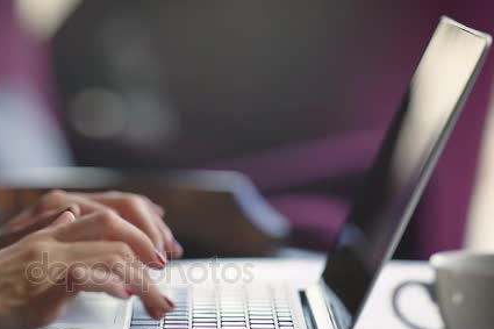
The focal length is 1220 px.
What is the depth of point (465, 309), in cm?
69.6
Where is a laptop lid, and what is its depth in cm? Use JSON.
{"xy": [400, 169], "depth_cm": 78.4}
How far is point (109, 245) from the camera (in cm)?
76.9
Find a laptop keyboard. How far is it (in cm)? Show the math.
Position in the image: (219, 319)
Edge pixels: (130, 323), (292, 316)
Size in pixels = √((292 - 130)² + (323 - 316)²) = 162 px
Real size ≈ 10.7 cm
Depth = focal length × real size / size in pixels = 1220 × 10.7 / 162 = 80.6 cm
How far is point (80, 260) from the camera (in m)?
0.764
